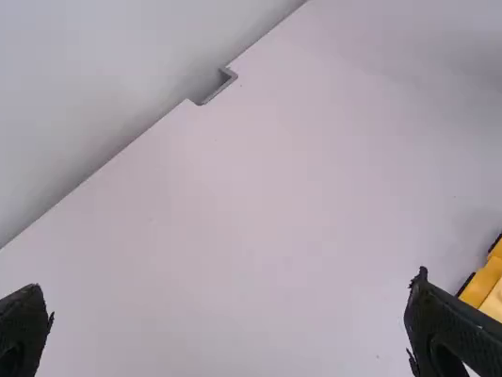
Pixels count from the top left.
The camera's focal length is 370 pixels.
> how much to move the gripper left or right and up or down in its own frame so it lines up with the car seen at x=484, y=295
The in-plane displacement from the gripper axis to the car seen at x=484, y=295 amounts to 16.6 cm to the right and 10.2 cm down.
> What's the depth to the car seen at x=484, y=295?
The camera is 23.3 cm from the car seen at x=484, y=295.
